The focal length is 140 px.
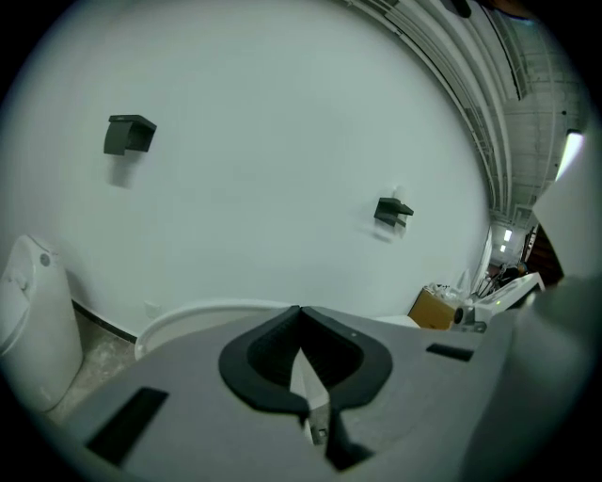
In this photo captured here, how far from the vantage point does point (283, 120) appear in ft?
1.380

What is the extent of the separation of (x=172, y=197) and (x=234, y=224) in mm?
246

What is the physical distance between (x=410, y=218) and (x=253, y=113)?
922 millimetres

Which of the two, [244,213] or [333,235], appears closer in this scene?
[244,213]

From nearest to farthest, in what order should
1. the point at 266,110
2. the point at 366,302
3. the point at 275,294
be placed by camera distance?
the point at 266,110 < the point at 275,294 < the point at 366,302

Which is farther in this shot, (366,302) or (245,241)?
(366,302)

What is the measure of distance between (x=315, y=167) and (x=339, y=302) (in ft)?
2.131

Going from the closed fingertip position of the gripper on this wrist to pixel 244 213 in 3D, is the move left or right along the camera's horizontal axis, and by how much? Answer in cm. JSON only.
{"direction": "left", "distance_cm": 19.8}

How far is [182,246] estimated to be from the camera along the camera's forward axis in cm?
42.9

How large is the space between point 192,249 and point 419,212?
1.184m

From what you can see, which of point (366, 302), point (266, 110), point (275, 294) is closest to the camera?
point (266, 110)

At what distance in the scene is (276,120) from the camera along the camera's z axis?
41.4 cm

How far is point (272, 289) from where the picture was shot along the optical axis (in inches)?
22.34

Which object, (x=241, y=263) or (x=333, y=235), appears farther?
(x=333, y=235)

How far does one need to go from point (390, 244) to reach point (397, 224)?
114 millimetres

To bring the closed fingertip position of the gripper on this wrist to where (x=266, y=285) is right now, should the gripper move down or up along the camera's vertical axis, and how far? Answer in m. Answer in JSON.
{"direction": "down", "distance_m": 0.142}

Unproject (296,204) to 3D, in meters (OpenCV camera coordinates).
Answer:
(-0.009, -0.121, 0.510)

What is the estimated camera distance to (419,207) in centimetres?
70.6

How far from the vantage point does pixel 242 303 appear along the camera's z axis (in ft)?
1.158

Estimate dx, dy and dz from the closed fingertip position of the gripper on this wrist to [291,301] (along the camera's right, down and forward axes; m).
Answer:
(-0.045, 0.235, 0.497)

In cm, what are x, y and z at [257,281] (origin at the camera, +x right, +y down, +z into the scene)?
(-16.8, 17.6, 54.1)

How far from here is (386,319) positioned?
0.705m

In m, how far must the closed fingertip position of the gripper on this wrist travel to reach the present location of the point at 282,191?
0.438

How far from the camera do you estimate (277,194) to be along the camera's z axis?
0.483 m

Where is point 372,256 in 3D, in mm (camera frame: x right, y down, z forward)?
(371, 95, 675)

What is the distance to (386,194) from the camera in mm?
611

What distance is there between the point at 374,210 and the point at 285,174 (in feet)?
1.427
